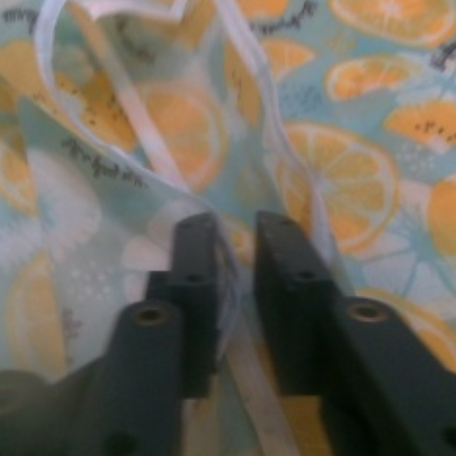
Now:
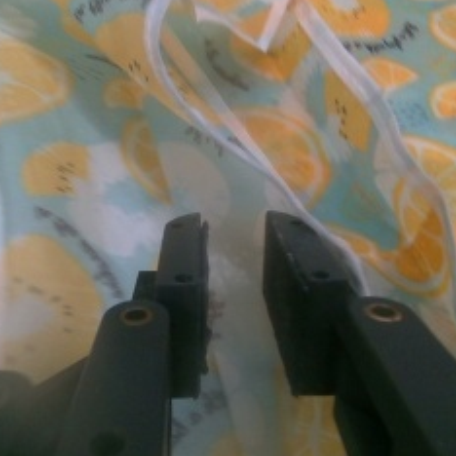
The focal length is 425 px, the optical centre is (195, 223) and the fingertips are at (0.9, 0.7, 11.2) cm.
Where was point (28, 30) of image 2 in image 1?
out of view
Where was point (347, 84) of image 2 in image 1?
[247, 67]
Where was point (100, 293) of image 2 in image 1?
out of view
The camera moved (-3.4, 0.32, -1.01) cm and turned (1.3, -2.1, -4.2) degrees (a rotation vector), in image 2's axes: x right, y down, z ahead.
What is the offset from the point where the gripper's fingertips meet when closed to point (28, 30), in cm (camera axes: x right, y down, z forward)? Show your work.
Match in image 1: out of view, so can't triangulate
Depth ~ 17.4 cm
Right of the camera = (x - centre x) * depth / focal length = (28 - 195) * 17.4 / 425 = -6.8 cm
Down from the camera = (y - centre y) * depth / focal length = (30 - 223) * 17.4 / 425 = -7.9 cm
From the fingertips = (right, down, depth) - fingertips = (-6.8, -7.9, 17.4) - (0.9, 0.7, 11.2) = (-7.7, -8.6, 6.2) cm
Would closing now pinch that exact spot? no
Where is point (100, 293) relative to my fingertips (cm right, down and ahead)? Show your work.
Match in image 1: out of view, so can't triangulate
Depth ~ 10.7 cm
Right of the camera = (x - centre x) * depth / focal length = (100 - 195) * 10.7 / 425 = -2.4 cm
Down from the camera = (y - centre y) * depth / focal length = (293 - 223) * 10.7 / 425 = 1.8 cm
From the fingertips = (right, down, depth) - fingertips = (-2.4, 1.8, 10.7) - (0.9, 0.7, 11.2) = (-3.3, 1.1, -0.5) cm
Would closing now pinch that exact spot? maybe
